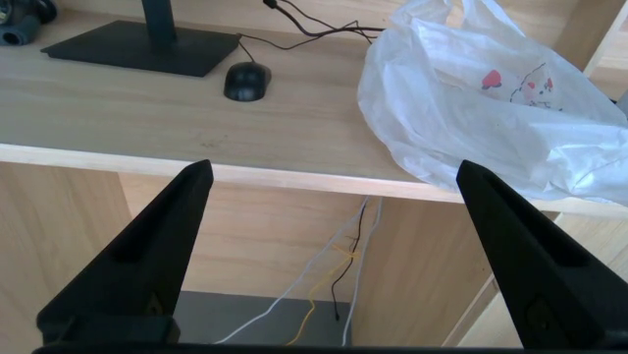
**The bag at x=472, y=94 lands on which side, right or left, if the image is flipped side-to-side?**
left

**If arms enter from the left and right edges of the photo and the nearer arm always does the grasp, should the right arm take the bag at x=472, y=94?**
yes

